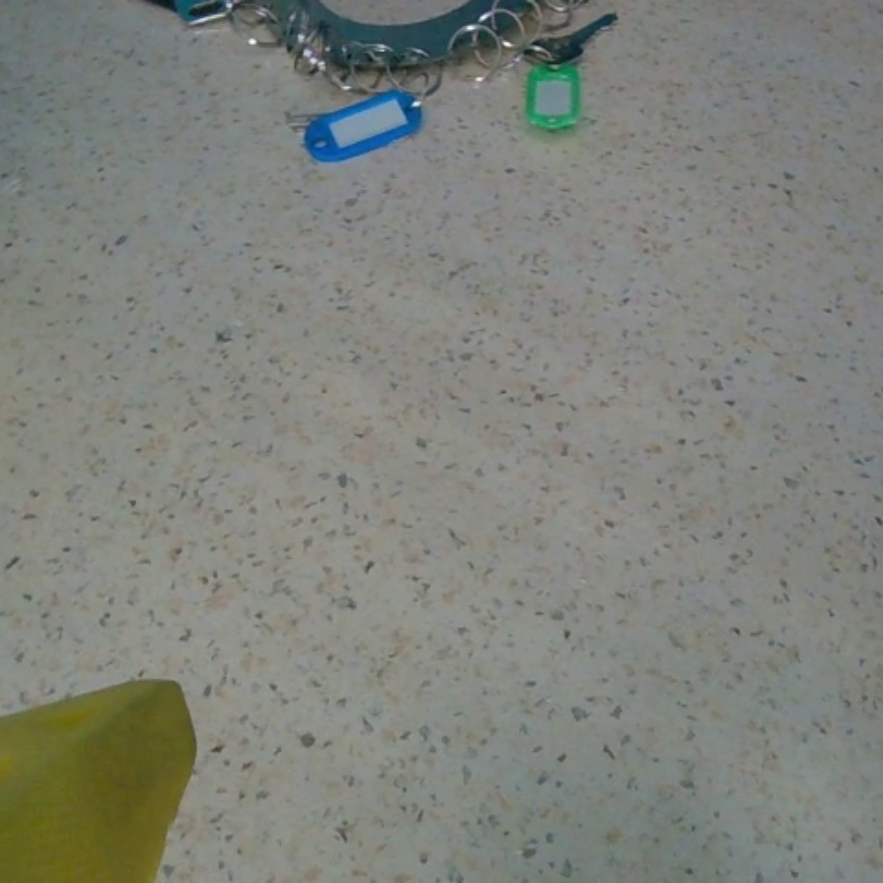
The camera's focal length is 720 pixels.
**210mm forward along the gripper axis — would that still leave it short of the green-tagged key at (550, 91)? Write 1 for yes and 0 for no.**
1

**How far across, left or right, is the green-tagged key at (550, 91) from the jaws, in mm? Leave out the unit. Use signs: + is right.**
+4

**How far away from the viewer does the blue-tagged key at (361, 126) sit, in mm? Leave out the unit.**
290

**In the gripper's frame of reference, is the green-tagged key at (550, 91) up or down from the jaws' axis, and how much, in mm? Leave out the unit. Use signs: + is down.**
-74

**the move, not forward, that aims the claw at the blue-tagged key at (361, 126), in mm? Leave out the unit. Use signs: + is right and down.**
-73, -61

